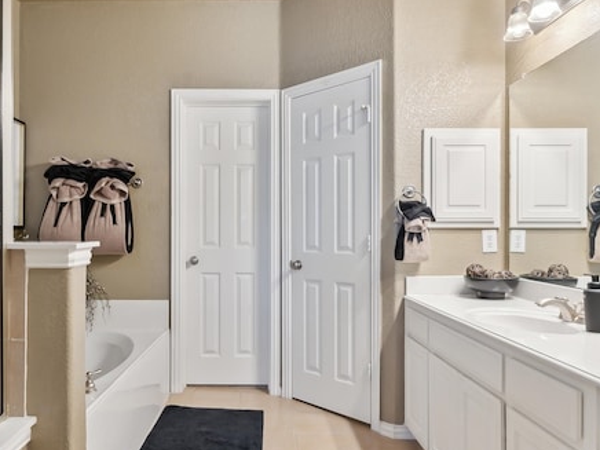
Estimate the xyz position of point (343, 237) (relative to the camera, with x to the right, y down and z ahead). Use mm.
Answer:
(252, 78, 2943)

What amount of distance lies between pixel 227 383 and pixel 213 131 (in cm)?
180

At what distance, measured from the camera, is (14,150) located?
10.0 ft

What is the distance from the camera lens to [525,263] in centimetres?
264

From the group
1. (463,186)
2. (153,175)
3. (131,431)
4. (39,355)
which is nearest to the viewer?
(39,355)

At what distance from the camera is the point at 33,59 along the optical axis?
328 centimetres

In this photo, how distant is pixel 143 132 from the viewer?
3.32 m

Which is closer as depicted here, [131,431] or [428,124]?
[131,431]

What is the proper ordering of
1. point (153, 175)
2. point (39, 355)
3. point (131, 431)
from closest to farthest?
point (39, 355) < point (131, 431) < point (153, 175)

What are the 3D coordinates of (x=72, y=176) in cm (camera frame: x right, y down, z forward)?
(-149, -32, 305)

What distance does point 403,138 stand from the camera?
278 cm

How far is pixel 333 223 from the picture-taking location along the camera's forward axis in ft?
9.80

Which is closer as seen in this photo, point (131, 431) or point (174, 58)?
point (131, 431)

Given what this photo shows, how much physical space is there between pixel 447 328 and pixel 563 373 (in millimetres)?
789

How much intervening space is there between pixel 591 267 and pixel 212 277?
223 centimetres

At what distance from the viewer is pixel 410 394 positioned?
255 cm

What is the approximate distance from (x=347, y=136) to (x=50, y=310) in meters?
1.99

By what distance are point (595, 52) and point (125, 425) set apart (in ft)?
8.47

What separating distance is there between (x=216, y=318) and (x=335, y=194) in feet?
4.07

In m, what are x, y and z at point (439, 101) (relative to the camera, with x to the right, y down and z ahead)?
(0.76, -0.68, 2.80)

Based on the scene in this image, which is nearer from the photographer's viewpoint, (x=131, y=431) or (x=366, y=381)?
(x=131, y=431)

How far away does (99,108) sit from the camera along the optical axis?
3.31 m

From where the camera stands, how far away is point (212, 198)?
342cm
